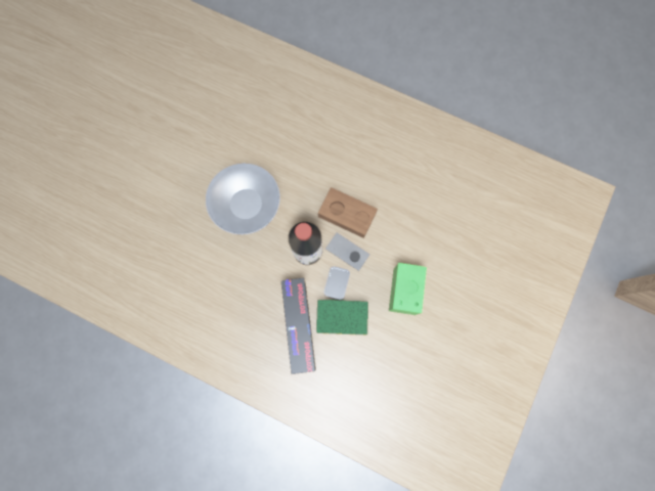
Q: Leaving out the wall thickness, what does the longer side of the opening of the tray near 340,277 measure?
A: 6 centimeters
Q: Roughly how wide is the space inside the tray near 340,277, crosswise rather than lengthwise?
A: 4 centimeters
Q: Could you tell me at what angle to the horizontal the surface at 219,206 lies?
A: 34°
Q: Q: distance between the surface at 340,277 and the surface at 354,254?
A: 6 centimeters
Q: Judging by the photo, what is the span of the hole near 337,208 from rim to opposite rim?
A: 3 centimeters
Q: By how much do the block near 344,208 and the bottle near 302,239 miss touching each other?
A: 5 centimeters
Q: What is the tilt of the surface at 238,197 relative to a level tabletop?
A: 1°
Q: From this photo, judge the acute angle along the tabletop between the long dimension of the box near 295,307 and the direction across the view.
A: 83°
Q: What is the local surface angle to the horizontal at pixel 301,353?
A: 0°
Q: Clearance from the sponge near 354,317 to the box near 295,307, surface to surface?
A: 1 centimeter
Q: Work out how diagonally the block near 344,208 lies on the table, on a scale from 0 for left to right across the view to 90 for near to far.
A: 26°
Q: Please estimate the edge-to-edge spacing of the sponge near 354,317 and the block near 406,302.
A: 5 centimeters
